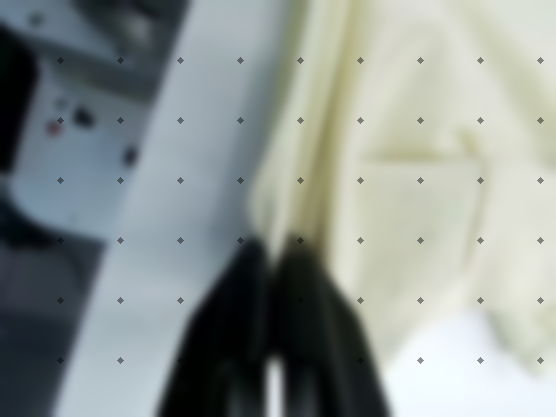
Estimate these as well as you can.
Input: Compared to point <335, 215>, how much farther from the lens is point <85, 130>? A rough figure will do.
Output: 480 mm.
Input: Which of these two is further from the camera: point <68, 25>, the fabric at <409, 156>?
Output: Point <68, 25>.
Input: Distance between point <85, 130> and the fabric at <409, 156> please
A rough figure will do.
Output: 683 mm.
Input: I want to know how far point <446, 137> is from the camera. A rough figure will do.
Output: 114 mm.
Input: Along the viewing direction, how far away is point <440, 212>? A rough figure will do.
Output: 111 mm.
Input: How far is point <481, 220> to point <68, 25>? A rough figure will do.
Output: 310 mm.
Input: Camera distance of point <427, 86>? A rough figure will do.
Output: 108 mm.
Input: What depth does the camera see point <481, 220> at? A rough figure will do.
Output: 121 mm.
